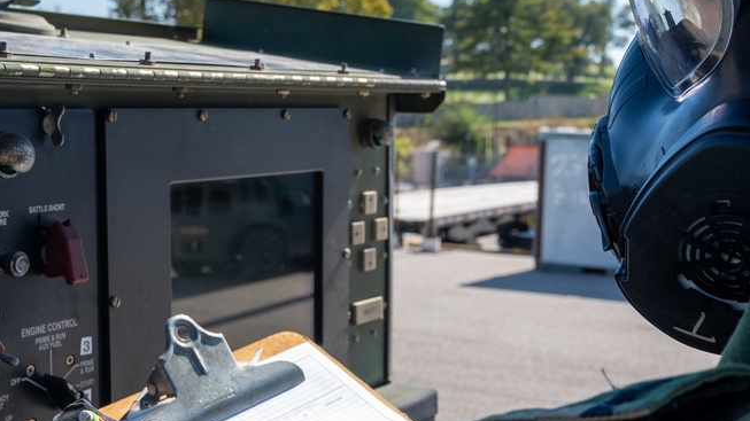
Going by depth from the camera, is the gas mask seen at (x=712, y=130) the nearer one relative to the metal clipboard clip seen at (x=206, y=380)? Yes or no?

yes

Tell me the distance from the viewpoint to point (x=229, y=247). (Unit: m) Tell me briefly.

Point (x=229, y=247) appears at a camera distance of 1.306 m.

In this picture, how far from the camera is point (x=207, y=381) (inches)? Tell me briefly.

The estimated depth of point (x=207, y=381) from the camera is 43.9 in.

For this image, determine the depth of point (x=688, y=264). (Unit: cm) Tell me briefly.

The estimated depth of point (x=688, y=264) from the camera is 83.6 cm.

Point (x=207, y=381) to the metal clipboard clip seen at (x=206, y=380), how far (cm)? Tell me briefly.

As the crow flies, point (x=207, y=381) to the metal clipboard clip seen at (x=206, y=380) is 0.1 cm.

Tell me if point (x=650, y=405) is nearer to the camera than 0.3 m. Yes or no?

no

